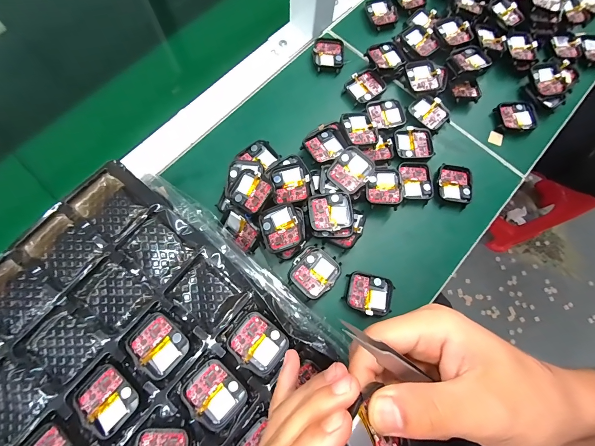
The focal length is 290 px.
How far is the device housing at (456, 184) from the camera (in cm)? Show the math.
Edge pixels: (454, 165), (454, 202)
Physical size ≈ 4.0 cm
Apparent size = 202 − 165 = 37 px
Depth = focal length × physical size / apparent size = 290 × 4.0 / 37 = 31.4 cm
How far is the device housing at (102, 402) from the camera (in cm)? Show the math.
Edge pixels: (126, 379), (82, 425)
Physical size ≈ 4.7 cm
Apparent size = √((126 − 82)² + (425 − 379)²) = 64 px
Depth = focal length × physical size / apparent size = 290 × 4.7 / 64 = 21.3 cm
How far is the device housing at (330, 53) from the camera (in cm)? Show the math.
Edge pixels: (328, 38), (328, 70)
Physical size ≈ 4.0 cm
Apparent size = 70 − 38 = 32 px
Depth = focal length × physical size / apparent size = 290 × 4.0 / 32 = 36.2 cm
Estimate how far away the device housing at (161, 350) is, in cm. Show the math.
Edge pixels: (175, 324), (138, 368)
Physical size ≈ 4.5 cm
Apparent size = √((175 − 138)² + (368 − 324)²) = 57 px
Depth = focal length × physical size / apparent size = 290 × 4.5 / 57 = 22.9 cm
